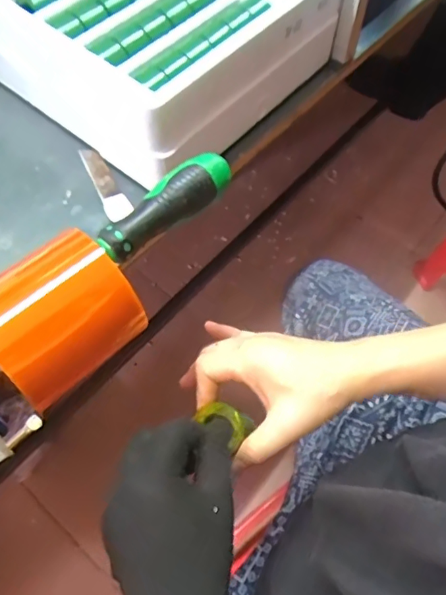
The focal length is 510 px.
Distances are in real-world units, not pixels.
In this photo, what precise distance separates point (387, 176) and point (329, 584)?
116.3 centimetres

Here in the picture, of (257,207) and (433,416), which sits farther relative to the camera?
(257,207)

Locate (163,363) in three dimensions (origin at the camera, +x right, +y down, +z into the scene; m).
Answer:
(-0.136, 0.148, 1.156)

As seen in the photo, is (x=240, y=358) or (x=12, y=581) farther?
(x=12, y=581)

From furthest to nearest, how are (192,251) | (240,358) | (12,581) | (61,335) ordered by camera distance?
(192,251) > (12,581) > (240,358) > (61,335)

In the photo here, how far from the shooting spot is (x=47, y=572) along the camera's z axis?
102.8 centimetres

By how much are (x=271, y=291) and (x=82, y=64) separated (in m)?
0.896

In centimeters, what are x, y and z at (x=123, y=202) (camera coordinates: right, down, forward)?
(-8.5, -8.0, 42.9)

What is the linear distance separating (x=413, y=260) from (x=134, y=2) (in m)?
1.074

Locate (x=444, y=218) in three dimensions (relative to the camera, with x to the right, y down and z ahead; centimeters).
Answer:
(53.7, -19.3, 123.6)

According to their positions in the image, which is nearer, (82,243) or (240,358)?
(82,243)

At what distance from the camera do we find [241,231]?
4.353 ft

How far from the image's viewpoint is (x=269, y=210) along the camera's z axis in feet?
4.384

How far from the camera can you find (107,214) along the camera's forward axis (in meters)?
0.425

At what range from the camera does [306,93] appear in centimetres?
49.4

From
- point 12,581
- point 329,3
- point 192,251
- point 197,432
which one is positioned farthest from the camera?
point 192,251

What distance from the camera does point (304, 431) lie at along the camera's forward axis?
1.231 feet

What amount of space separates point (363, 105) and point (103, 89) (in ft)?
3.340

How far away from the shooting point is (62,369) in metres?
0.299

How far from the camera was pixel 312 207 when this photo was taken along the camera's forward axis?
1.367 m

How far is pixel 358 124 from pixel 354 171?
4.77 inches

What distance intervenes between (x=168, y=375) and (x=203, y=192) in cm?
87.0

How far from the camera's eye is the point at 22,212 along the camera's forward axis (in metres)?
0.428
